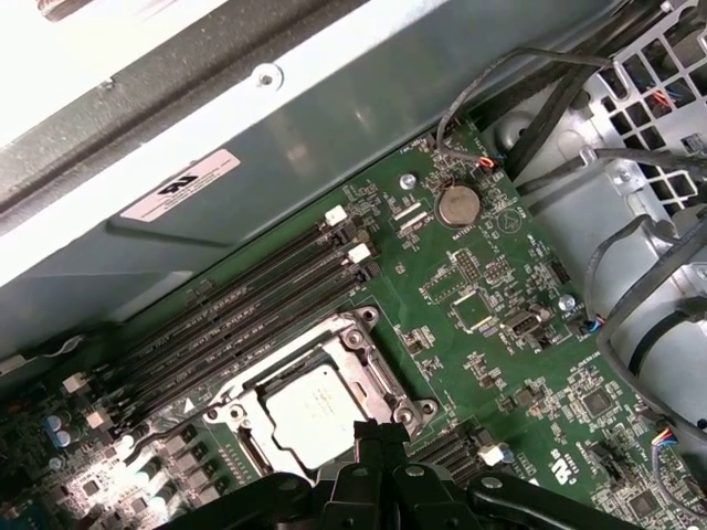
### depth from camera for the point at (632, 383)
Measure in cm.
I'd say 21.3cm.

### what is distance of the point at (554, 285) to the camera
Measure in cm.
Roughly 22.0cm.

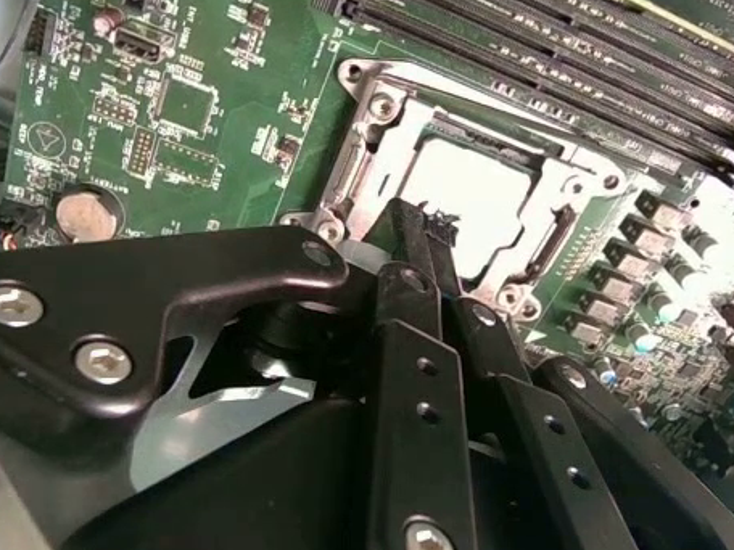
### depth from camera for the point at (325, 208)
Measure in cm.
I'd say 21.3cm.

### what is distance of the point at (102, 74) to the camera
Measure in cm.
Roughly 19.6cm.

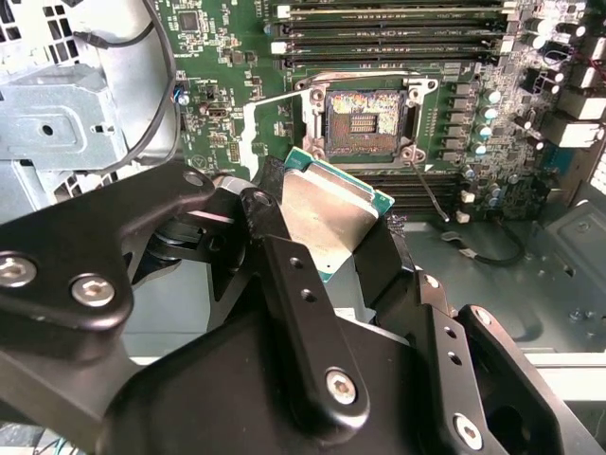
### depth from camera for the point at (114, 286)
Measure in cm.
I'd say 6.6cm.

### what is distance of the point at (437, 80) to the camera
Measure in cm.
Roughly 26.8cm.

